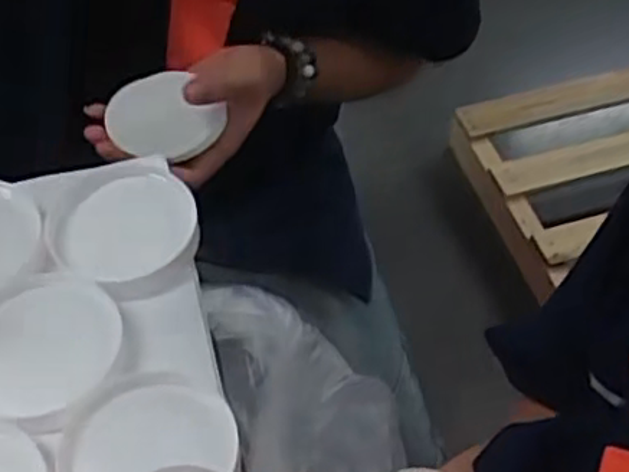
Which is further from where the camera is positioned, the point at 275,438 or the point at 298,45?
the point at 298,45

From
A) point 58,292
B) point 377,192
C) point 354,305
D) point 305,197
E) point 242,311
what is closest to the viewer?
point 58,292

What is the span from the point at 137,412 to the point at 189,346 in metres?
0.04

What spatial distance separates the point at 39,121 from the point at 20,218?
41.1cm

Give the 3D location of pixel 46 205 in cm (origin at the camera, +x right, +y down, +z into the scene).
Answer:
(-14.5, -1.7, 47.0)

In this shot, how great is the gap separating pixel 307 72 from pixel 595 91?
46.01 inches

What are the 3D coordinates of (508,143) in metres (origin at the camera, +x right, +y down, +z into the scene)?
(0.368, -0.176, 1.603)

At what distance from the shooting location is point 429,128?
67.93 inches

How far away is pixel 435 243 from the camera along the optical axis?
1858mm

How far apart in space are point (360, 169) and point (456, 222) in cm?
34.0

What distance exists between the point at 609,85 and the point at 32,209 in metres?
1.46

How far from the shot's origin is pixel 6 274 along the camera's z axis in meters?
0.44

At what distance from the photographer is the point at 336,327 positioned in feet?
2.67

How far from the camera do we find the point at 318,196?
38.63 inches

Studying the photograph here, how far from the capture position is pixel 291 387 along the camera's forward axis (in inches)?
24.84

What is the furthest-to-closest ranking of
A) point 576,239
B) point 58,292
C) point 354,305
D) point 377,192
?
1. point 377,192
2. point 576,239
3. point 354,305
4. point 58,292

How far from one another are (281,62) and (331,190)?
0.34 meters

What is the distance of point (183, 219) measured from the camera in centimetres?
45.4

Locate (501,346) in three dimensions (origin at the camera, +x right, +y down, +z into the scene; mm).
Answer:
(92, 54, 415)

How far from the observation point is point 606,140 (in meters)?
1.63

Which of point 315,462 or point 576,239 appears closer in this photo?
point 315,462

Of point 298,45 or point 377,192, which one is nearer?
point 298,45

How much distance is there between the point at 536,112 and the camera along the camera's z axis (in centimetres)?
165.7
